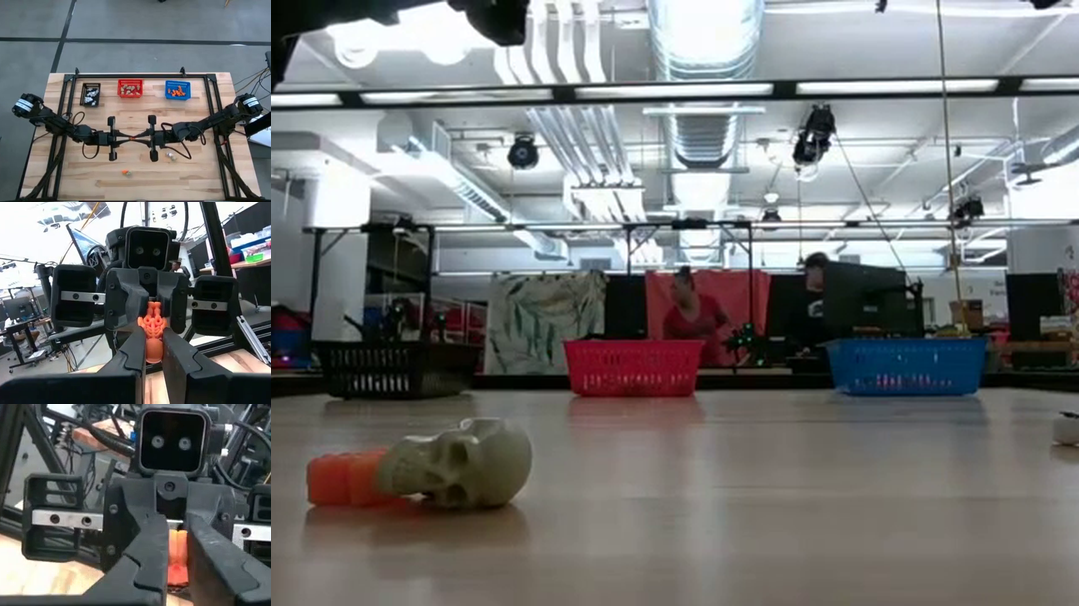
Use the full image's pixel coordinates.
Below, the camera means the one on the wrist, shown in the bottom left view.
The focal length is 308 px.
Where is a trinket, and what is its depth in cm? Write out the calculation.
Location: (178, 561)
Edge pixels: (178, 530), (178, 588)
Size in pixels = 588 - 530 = 58 px
True size ~ 2.0 cm
Distance = focal length * true size / size in pixels = 308 * 2.0 / 58 = 10.6 cm
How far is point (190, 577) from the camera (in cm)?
9.9
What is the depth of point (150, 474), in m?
0.211
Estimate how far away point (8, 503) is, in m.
0.638
